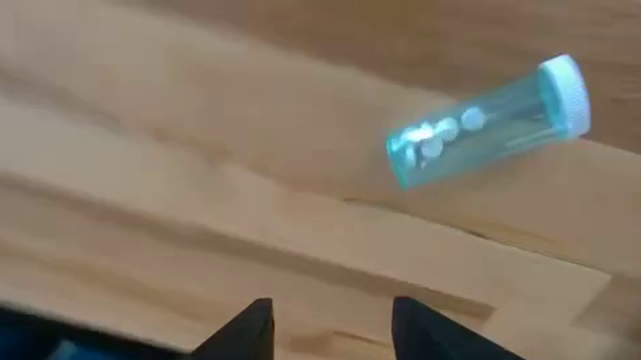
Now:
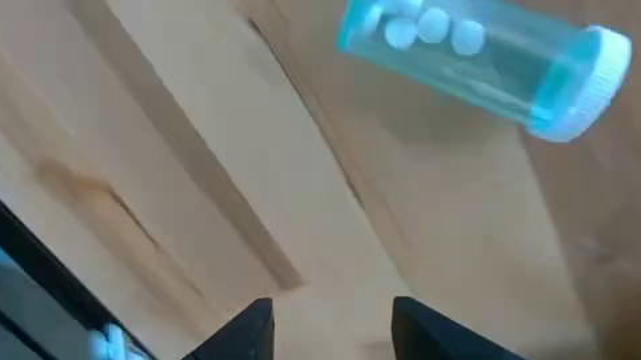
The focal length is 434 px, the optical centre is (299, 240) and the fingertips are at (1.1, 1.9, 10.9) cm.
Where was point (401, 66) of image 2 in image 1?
[453, 167]
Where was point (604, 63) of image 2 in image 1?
[563, 83]
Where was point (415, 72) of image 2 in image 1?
[466, 165]
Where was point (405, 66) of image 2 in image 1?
[455, 165]
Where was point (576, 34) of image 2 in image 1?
[536, 77]
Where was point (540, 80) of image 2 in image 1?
[546, 112]
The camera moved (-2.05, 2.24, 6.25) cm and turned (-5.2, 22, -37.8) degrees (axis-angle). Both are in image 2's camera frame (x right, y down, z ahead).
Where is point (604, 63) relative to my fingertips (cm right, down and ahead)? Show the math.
In image 1: (563, 83)
Lens distortion: small
With the camera's turn undone = (563, 83) rotated by (5.2, -22, 37.8) degrees = (426, 190)
Disparity in x = 426 − 604 = -178 px
Pixels from centre = 426 − 299 = 127 px
Depth = (focal length × move right − pixels from centre × move ahead) / disparity = (434 × (-2.05) − 127 × 6.25) / (-178) = (-889.7 − 793.75) / (-178) = -1683.45 / (-178) = 9.5 cm
Right of the camera = (x − centre x) × depth / focal length = (604 − 299) × 9.5 / 434 = 6.7 cm
Down from the camera = (y − centre y) × depth / focal length = (63 − 240) × 9.5 / 434 = -3.9 cm
Offset = (right, down, depth) − fingertips = (6.7, -3.9, 9.5) − (1.1, 1.9, 10.9) = (5.6, -5.8, -1.4) cm
Would closing now pinch that exact spot? no
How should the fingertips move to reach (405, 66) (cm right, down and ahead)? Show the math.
In image 1: (455, 165)
Lens distortion: small
With the camera's turn undone = (455, 165) rotated by (5.2, -22, 37.8) degrees = (318, 187)
Disparity in y = 187 − 66 = 121 px
Pixels from centre = 187 − 240 = -53 px
Depth = (focal length × move down − pixels from centre × move ahead) / disparity = (434 × 2.24 − (-53) × 6.25) / 121 = (972.16 − (-331.25)) / 121 = 1303.41 / 121 = 10.8 cm
Right of the camera = (x − centre x) × depth / focal length = (405 − 299) × 10.8 / 434 = 2.6 cm
Down from the camera = (y − centre y) × depth / focal length = (66 − 240) × 10.8 / 434 = -4.3 cm
Offset = (right, down, depth) − fingertips = (2.6, -4.3, 10.8) − (1.1, 1.9, 10.9) = (1.5, -6.2, -0.1) cm
Would closing now pinch that exact spot? no
